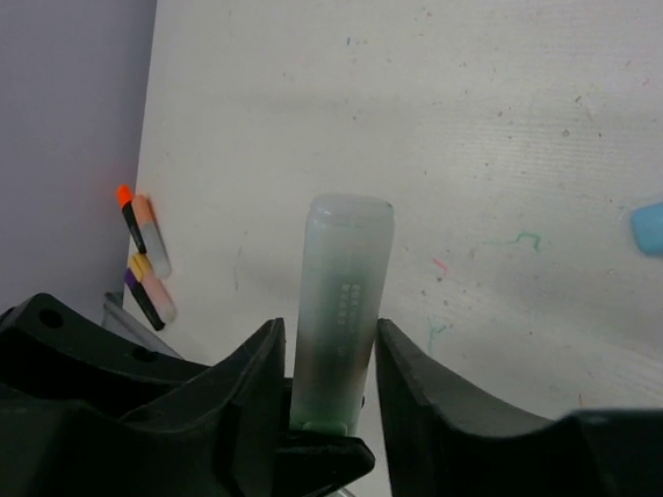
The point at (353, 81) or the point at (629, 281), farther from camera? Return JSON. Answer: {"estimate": "point at (353, 81)"}
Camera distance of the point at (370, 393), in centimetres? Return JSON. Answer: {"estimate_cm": 34.5}
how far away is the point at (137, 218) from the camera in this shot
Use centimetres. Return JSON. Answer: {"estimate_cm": 59.9}
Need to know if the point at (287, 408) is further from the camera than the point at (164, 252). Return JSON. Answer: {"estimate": false}
